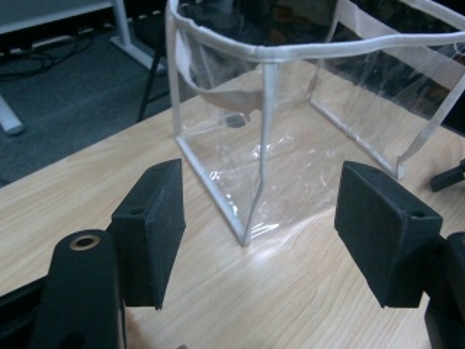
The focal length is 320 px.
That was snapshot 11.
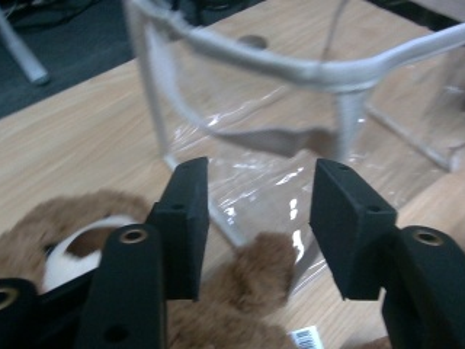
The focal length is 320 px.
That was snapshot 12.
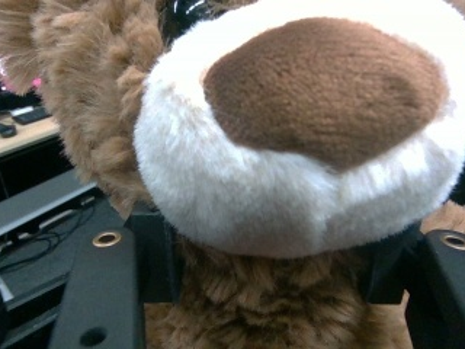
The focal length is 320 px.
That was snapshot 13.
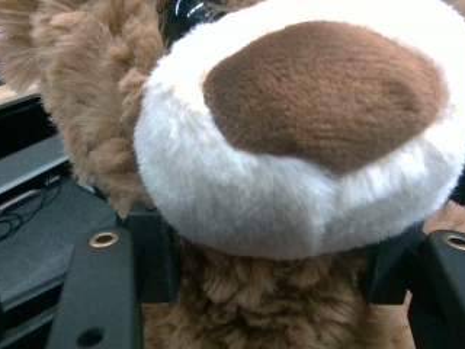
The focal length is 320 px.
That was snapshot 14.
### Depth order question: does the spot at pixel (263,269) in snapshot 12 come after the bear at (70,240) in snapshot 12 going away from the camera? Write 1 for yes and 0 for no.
1

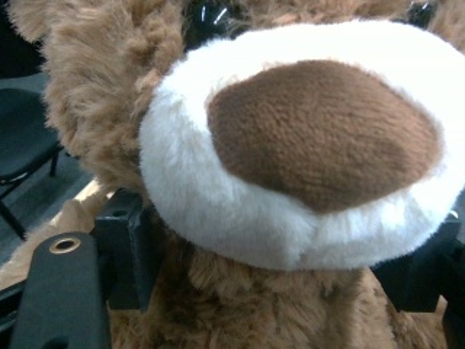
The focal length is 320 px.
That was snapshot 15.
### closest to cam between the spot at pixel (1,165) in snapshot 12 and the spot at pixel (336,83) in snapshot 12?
The spot at pixel (336,83) in snapshot 12 is in front.

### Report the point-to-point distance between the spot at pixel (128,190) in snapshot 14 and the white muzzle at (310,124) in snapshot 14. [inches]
Best guess: 2.1 in.

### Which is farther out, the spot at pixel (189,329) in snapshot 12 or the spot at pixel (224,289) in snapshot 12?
Farther: the spot at pixel (224,289) in snapshot 12

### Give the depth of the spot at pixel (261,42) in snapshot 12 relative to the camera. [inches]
19.4 in or so.

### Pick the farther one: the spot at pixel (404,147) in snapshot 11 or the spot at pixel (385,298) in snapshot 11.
The spot at pixel (404,147) in snapshot 11 is further away.

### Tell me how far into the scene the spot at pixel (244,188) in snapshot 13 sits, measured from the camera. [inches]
It's roughly 2.2 in from the lens.

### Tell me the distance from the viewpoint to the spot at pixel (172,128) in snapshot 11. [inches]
Maybe 18.9 in.

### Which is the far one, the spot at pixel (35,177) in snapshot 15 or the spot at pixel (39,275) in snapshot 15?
My answer is the spot at pixel (35,177) in snapshot 15.

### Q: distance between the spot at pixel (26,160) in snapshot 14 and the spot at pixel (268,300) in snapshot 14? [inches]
Straight line: 72.4 in.

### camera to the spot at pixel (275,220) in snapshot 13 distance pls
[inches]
Its depth is about 2.3 in.

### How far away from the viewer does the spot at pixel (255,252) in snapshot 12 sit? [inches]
Looks like 9.0 in.

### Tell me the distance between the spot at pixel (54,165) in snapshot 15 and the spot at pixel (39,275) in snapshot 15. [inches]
59.5 in or so.

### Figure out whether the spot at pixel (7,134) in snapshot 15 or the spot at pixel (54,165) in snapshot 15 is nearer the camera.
It's the spot at pixel (7,134) in snapshot 15.

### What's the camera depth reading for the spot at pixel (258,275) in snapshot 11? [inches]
It's roughly 12.9 in from the lens.

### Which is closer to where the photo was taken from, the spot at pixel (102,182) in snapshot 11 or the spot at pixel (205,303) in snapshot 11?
The spot at pixel (205,303) in snapshot 11 is nearer the lens.

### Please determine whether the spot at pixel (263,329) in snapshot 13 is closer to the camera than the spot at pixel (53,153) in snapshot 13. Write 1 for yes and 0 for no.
1

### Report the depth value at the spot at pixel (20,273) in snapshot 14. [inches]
The depth is 54.3 in.

